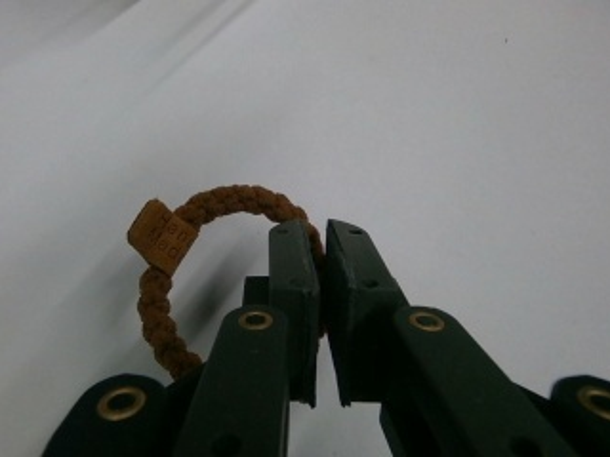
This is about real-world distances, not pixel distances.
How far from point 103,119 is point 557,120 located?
0.21 m

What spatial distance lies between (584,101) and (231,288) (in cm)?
19.5

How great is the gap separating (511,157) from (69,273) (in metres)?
0.19

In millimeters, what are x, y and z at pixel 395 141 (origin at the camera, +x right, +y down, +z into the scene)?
(39, -38, 183)

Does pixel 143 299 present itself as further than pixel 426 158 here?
No

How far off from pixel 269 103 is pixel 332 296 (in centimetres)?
11.5

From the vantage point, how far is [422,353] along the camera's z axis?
2.52 inches

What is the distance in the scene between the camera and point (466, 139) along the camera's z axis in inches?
7.48

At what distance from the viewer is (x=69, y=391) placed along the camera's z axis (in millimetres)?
124

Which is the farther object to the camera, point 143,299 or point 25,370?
point 25,370

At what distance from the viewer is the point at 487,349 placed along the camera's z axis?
15.3 cm

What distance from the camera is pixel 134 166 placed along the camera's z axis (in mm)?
157

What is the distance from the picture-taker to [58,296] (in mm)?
134

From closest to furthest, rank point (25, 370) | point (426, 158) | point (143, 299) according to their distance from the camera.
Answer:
point (143, 299), point (25, 370), point (426, 158)

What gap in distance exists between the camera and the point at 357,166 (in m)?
0.17

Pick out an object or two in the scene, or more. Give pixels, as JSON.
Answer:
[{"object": "brown braided hair tie", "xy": [189, 277]}]

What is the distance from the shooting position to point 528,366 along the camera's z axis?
15.4cm

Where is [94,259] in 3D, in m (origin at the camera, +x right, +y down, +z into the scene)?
(-0.074, 0.011, 0.141)
